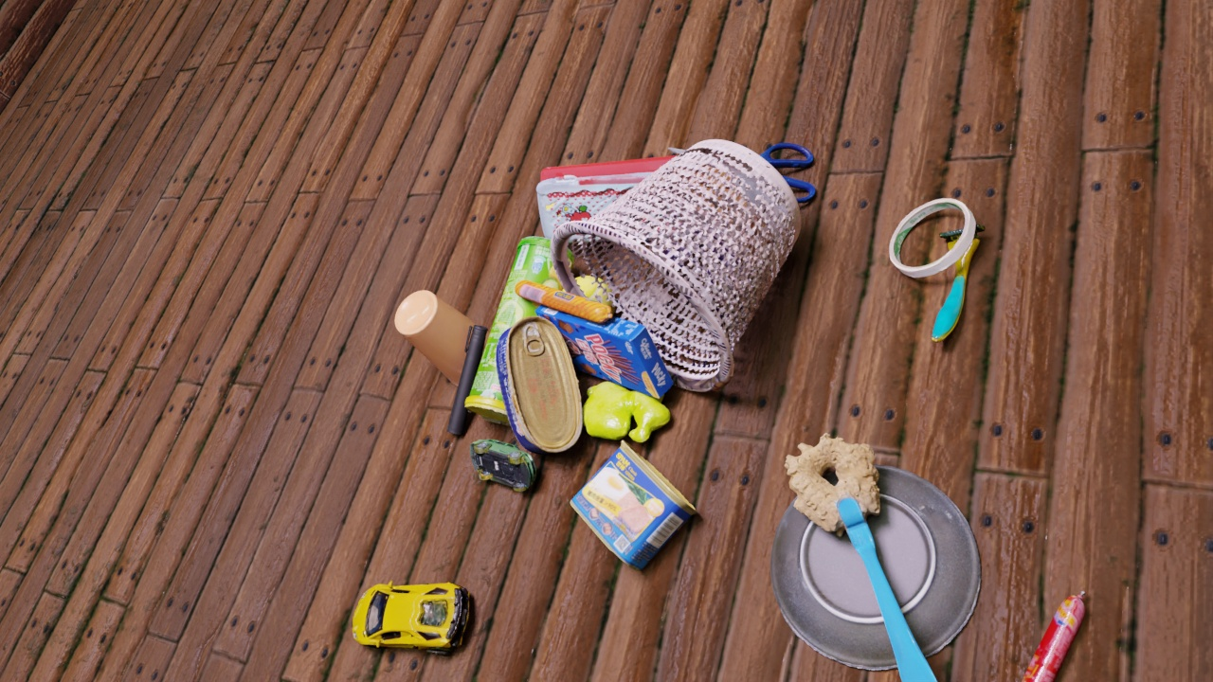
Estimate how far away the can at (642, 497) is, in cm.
85.9
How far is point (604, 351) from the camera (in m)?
0.918
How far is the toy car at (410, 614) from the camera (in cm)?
92.2
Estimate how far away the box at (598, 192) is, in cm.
103.2
